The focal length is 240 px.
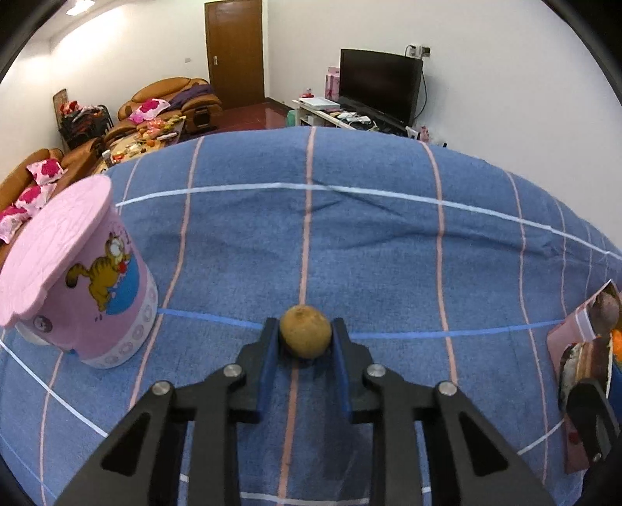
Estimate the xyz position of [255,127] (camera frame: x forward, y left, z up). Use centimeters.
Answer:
(251.1, 59.2, 169.1)

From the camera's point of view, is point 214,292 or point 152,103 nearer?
point 214,292

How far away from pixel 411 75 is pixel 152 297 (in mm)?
1489

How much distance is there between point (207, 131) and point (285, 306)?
306.0 cm

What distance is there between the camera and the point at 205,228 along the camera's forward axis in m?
0.155

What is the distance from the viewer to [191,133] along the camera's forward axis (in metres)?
2.303

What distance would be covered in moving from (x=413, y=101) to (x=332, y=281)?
140.9 cm

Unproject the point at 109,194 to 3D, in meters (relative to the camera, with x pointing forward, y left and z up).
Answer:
(0.081, 0.092, 0.034)

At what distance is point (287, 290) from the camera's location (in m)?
0.139

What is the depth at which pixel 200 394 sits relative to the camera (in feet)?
0.206

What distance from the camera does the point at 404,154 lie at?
0.146 m

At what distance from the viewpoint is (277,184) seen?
0.489ft

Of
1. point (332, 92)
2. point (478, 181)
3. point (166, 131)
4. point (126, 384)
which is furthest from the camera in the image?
point (332, 92)

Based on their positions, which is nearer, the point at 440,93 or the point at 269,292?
the point at 269,292

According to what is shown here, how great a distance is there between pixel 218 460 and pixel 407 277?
0.451 ft

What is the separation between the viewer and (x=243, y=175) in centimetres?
15.1

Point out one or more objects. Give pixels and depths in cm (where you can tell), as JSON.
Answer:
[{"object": "small brown fruit", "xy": [305, 336], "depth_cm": 10.4}, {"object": "lidded pink cartoon mug", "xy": [78, 283]}]

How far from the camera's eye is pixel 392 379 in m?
0.071
